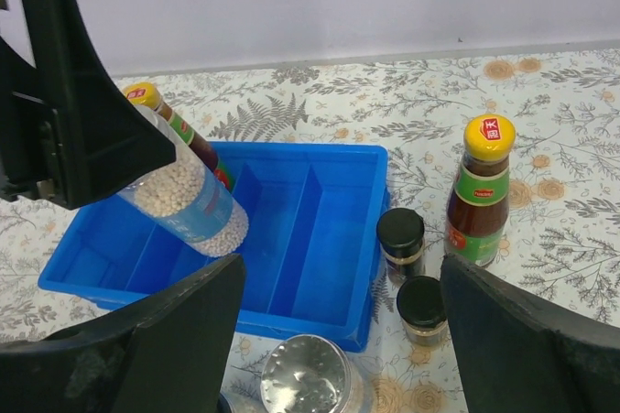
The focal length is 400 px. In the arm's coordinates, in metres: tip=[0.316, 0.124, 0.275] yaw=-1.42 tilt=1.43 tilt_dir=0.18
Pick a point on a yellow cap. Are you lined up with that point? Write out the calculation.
Yellow cap: pixel (491, 133)
Going straight down, the gripper lands at: (403, 379)
Error right in the image ~ 0.085 m
Error up in the image ~ 0.121 m
Image right, in the arm's axes = (cos(yaw), sin(yaw)) = (cos(-1.42), sin(-1.42)) = (0.150, -0.989)
Image up, in the arm's axes = (-sin(yaw), cos(yaw)) = (0.989, 0.150)
Move = error right * image right + error up * image up = 0.085 * (0.150, -0.989) + 0.121 * (0.989, 0.150) = (0.132, -0.066) m
Target = tip + move = (0.316, 0.124) + (0.132, -0.066) = (0.448, 0.058) m
Distance to move = sqrt(0.132**2 + (-0.066)**2) = 0.148 m
Lined up (within 0.02 m)? 0.148 >= 0.02, so no
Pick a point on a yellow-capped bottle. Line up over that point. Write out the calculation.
Yellow-capped bottle: pixel (477, 208)
Going straight down, the gripper lands at: (403, 379)
Error right in the image ~ 0.078 m
Error up in the image ~ 0.105 m
Image right, in the arm's axes = (cos(yaw), sin(yaw)) = (cos(-1.42), sin(-1.42)) = (0.150, -0.989)
Image up, in the arm's axes = (-sin(yaw), cos(yaw)) = (0.989, 0.150)
Move = error right * image right + error up * image up = 0.078 * (0.150, -0.989) + 0.105 * (0.989, 0.150) = (0.116, -0.061) m
Target = tip + move = (0.316, 0.124) + (0.116, -0.061) = (0.432, 0.063) m
Distance to move = sqrt(0.116**2 + (-0.061)**2) = 0.131 m
Already lined up (within 0.02 m)? 0.131 >= 0.02, so no
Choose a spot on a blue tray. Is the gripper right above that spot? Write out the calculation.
Blue tray: pixel (310, 190)
Going straight down, the gripper lands at: (403, 379)
Error right in the image ~ -0.086 m
Error up in the image ~ 0.200 m
Image right, in the arm's axes = (cos(yaw), sin(yaw)) = (cos(-1.42), sin(-1.42)) = (0.150, -0.989)
Image up, in the arm's axes = (-sin(yaw), cos(yaw)) = (0.989, 0.150)
Move = error right * image right + error up * image up = -0.086 * (0.150, -0.989) + 0.200 * (0.989, 0.150) = (0.185, 0.115) m
Target = tip + move = (0.316, 0.124) + (0.185, 0.115) = (0.501, 0.239) m
Distance to move = sqrt(0.185**2 + 0.115**2) = 0.218 m
Lined up (within 0.02 m)? 0.218 >= 0.02, so no
